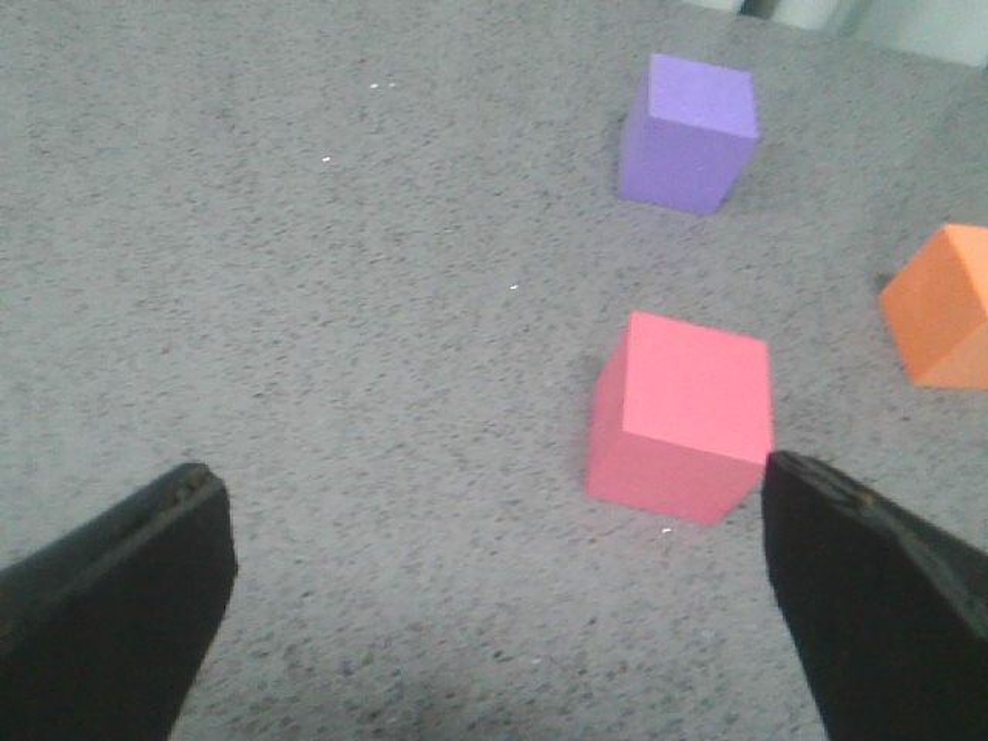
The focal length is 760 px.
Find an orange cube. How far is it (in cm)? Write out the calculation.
Position in the image: (934, 304)
Endpoints: (933, 235), (933, 385)
Size in the image = 385 - 235 = 150 px
Physical size ~ 7.7 cm
Distance from the camera = focal length * physical size / size in the image = 760 * 7.7 / 150 = 39.0 cm
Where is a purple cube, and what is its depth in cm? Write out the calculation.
Position in the image: (690, 127)
Endpoints: (675, 207), (706, 63)
Size in the image = sqrt((706 - 675)**2 + (207 - 63)**2) = 147 px
Physical size ~ 8.2 cm
Distance from the camera = focal length * physical size / size in the image = 760 * 8.2 / 147 = 42.4 cm
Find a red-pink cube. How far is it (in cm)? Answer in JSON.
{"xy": [681, 425], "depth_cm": 29.1}
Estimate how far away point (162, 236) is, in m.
0.38
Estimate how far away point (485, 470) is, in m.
0.33
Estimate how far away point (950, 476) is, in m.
0.37
